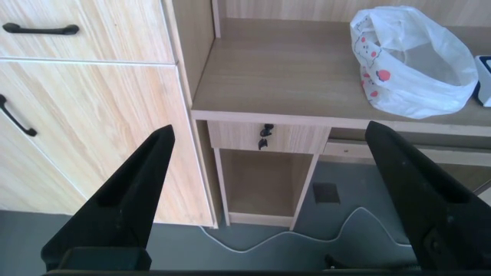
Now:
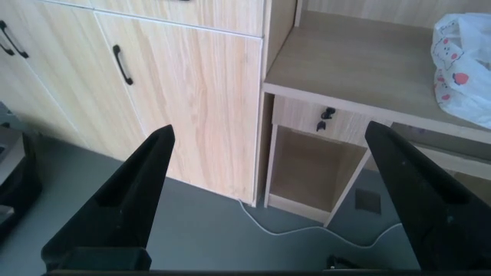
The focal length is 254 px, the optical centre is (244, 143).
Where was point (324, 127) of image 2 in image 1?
[266, 144]
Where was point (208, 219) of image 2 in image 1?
[169, 255]
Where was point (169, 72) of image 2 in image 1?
[79, 115]
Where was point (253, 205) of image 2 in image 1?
[215, 227]
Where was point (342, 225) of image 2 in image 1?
[306, 223]
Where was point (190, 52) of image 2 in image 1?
[97, 90]
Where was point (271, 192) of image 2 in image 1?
[230, 210]
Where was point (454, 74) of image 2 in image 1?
[377, 72]
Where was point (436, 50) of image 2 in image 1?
[356, 49]
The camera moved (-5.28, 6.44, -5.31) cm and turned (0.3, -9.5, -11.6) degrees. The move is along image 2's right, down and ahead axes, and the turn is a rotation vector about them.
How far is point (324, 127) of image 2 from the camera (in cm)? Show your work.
Match in image 1: (266, 144)
Lens distortion: small
With the camera's turn undone = (266, 144) rotated by (-0.3, 9.5, 11.6) degrees = (308, 154)
Disparity in y = 154 − 127 = 27 px
Pixels from centre = 154 − 143 = 11 px
Depth = (focal length × move down − pixels from centre × move ahead) / disparity = (254 × 6.44 − 11 × (-5.31)) / 27 = (1635.76 − (-58.41)) / 27 = 1694.17 / 27 = 62.7 cm
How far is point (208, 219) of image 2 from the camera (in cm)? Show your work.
Match in image 1: (169, 255)
Lens distortion: small
With the camera's turn undone = (169, 255) rotated by (-0.3, 9.5, 11.6) degrees = (193, 239)
Disparity in y = 239 − 219 = 20 px
Pixels from centre = 239 − 143 = 96 px
Depth = (focal length × move down − pixels from centre × move ahead) / disparity = (254 × 6.44 − 96 × (-5.31)) / 20 = (1635.76 − (-509.76)) / 20 = 2145.52 / 20 = 107.3 cm
